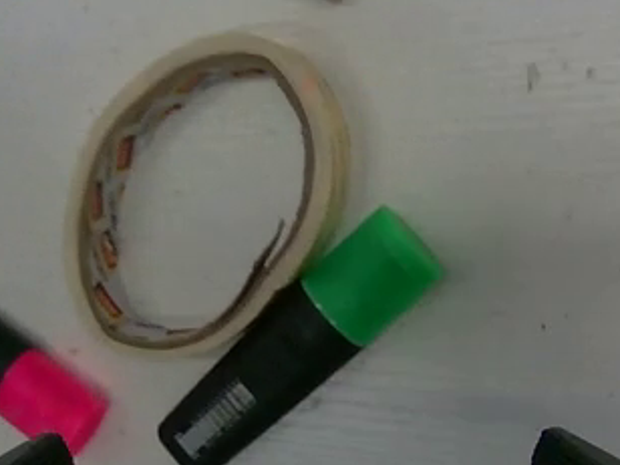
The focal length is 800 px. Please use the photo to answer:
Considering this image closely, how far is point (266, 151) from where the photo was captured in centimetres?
24.4

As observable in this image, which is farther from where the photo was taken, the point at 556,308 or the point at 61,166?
the point at 61,166

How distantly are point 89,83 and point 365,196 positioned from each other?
3.83 inches

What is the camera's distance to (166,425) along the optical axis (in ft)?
0.820

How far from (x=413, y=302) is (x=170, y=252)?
0.268 ft

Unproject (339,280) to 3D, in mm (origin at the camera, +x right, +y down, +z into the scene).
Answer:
(8, 14, 223)

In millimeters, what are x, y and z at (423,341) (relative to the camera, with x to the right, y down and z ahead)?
(34, 32, 233)

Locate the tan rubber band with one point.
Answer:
(89,208)

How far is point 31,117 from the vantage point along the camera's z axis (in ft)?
0.881

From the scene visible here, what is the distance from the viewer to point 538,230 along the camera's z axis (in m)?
0.221

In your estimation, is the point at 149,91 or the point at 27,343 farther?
the point at 27,343

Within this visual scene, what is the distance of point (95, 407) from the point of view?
260 millimetres

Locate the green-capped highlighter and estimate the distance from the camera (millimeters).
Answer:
(294, 339), 228 millimeters

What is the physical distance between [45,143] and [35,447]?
156 millimetres

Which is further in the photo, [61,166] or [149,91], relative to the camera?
[61,166]

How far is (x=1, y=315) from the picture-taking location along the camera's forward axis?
278mm

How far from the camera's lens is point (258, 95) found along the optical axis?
0.800 ft

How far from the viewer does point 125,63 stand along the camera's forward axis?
0.257m

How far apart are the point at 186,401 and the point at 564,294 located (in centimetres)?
11.9
